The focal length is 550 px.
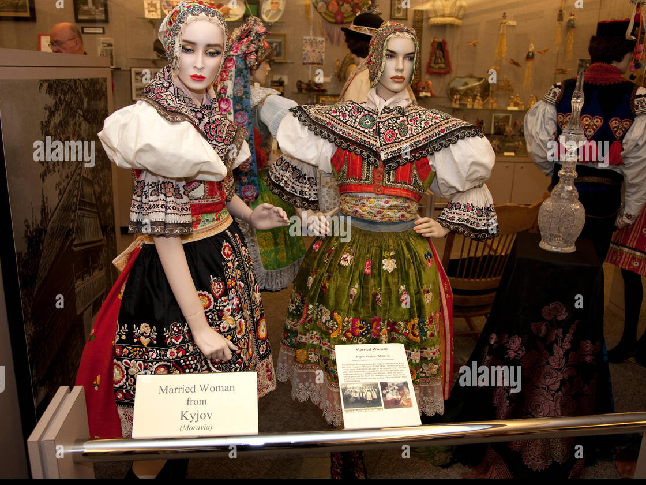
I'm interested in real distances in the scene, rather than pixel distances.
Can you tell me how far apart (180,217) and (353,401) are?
1.93 feet

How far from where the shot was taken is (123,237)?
5164 millimetres

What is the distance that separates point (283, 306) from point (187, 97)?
8.29 feet

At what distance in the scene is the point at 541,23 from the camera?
18.1 ft

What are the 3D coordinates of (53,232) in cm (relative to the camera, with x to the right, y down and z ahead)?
(-106, -4, 214)

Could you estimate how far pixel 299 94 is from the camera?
17.2ft

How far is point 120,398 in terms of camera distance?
143 centimetres

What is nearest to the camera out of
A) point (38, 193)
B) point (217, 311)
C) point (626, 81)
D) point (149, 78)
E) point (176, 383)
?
point (176, 383)

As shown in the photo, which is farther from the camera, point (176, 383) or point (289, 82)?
point (289, 82)

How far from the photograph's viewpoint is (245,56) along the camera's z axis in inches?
98.2

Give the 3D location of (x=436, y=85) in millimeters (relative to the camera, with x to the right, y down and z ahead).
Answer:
(1149, -1579, 5557)

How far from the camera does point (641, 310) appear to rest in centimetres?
389

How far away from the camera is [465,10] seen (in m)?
5.37

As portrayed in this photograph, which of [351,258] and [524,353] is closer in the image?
[351,258]

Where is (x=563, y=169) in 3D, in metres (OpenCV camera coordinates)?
(0.85, -0.26, 1.94)

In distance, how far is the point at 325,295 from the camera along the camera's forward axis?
1.67 meters

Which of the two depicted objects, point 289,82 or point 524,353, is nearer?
point 524,353

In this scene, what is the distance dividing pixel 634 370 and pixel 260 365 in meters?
2.43

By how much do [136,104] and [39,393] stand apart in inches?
49.8

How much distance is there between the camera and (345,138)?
164 centimetres

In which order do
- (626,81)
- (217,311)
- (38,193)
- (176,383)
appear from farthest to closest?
1. (626,81)
2. (38,193)
3. (217,311)
4. (176,383)

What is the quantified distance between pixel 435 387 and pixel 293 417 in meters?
1.02

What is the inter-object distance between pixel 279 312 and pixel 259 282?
89 centimetres
